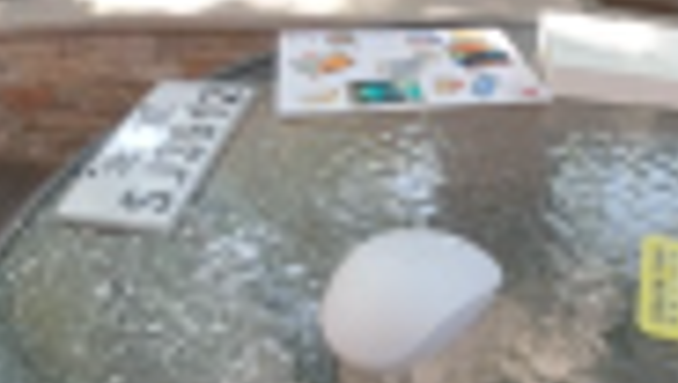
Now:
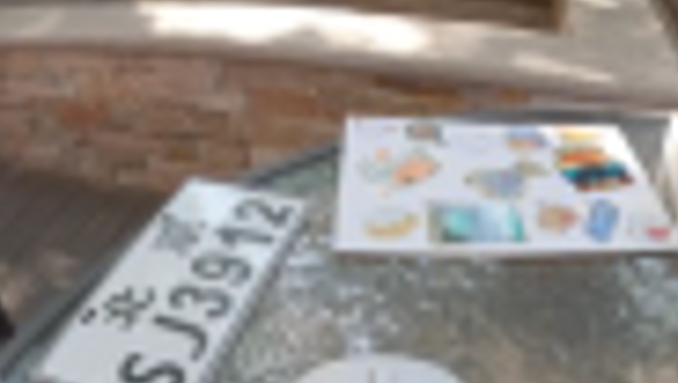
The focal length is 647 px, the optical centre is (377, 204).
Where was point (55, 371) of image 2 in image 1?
[69, 209]
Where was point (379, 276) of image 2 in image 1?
[315, 132]
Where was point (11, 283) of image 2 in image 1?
out of view
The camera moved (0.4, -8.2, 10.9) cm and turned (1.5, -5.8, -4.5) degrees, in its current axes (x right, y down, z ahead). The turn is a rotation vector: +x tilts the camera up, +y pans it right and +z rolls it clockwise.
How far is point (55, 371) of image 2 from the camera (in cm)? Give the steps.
In image 1: (69, 209)
Lens distortion: too large to triangulate
Depth: about 28.3 cm
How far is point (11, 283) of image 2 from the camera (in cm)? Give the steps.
In image 1: out of view, so can't triangulate
Depth: about 143.2 cm
